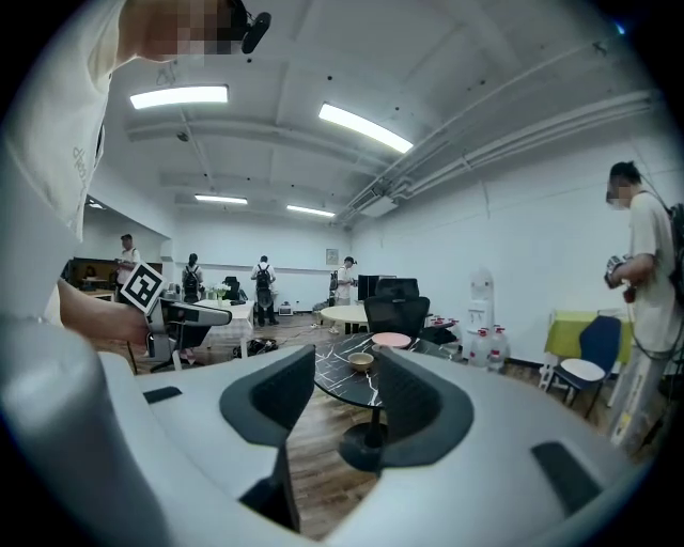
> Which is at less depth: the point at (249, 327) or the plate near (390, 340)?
the plate near (390, 340)
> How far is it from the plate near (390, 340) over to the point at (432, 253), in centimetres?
roughly 230.9 centimetres
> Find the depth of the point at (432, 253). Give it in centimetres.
roughly 273.9 centimetres
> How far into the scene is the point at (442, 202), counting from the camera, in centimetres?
roughly 252.0 centimetres
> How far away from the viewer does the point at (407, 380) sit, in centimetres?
roughly 6.5 centimetres
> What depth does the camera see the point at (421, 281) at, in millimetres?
roughly 2921 millimetres
